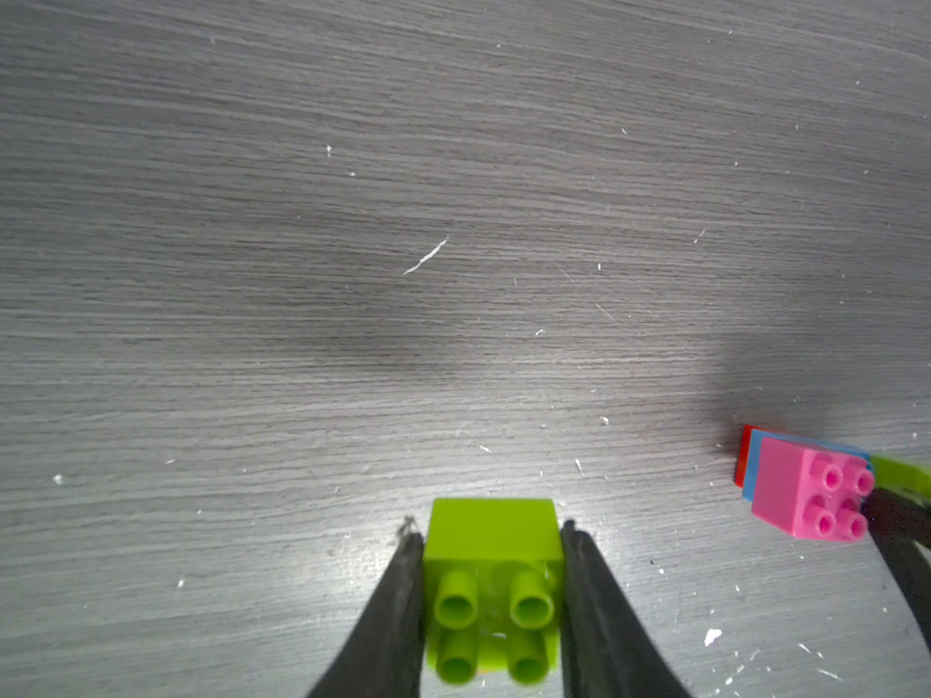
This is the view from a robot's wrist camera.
Is the pink brick @ (813, 485) inside a full-height crop that spans from the image's left edge to the gripper?

no

Horizontally speaking, is the pink brick @ (813, 485) between the green brick @ (496, 548) and the right edge of the image?

yes

